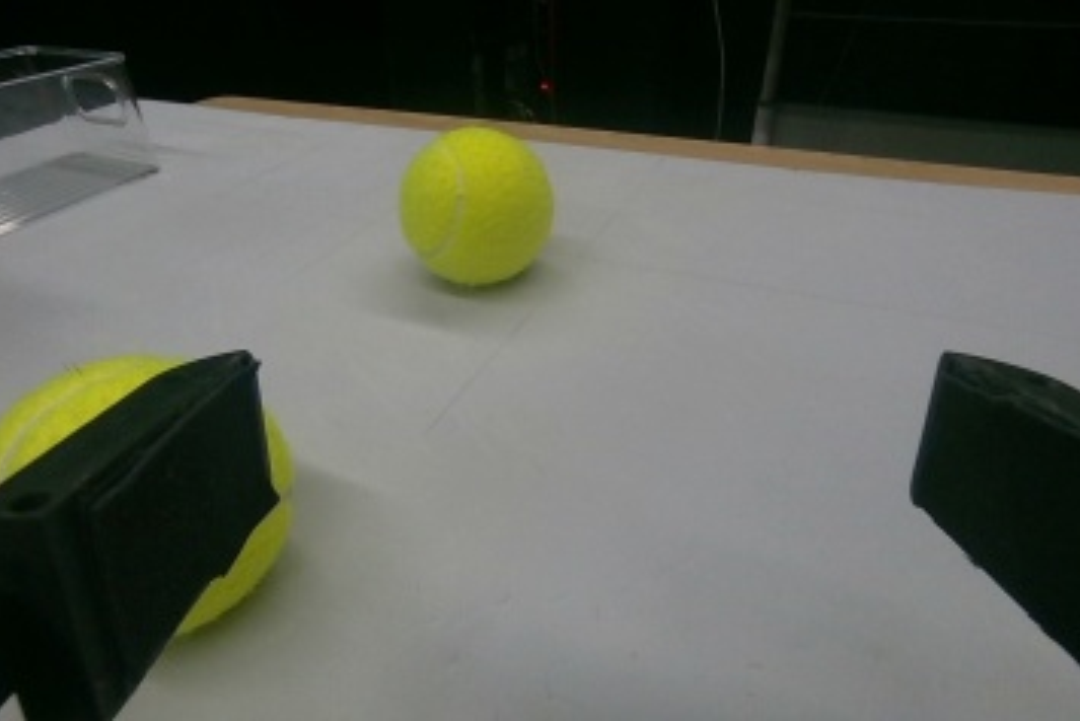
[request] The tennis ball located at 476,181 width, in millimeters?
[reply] 60 millimeters
